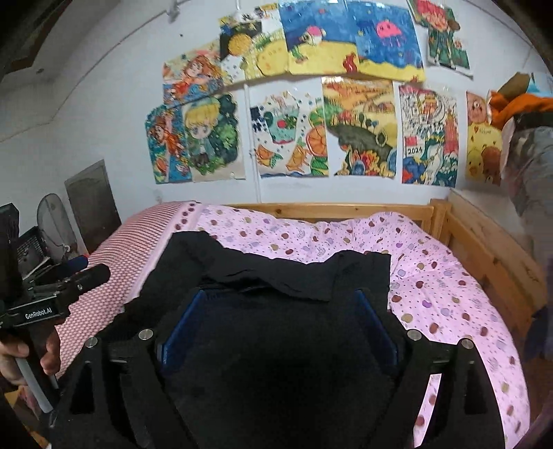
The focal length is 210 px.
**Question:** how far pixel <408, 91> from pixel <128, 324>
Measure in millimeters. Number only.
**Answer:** 1000

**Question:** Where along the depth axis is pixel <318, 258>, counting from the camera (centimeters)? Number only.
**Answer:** 48.4

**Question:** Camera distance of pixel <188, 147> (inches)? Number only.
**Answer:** 31.4

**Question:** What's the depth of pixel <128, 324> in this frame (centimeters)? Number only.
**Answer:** 29.0

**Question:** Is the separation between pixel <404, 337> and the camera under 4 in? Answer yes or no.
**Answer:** yes

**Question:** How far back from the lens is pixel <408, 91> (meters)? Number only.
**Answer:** 0.514

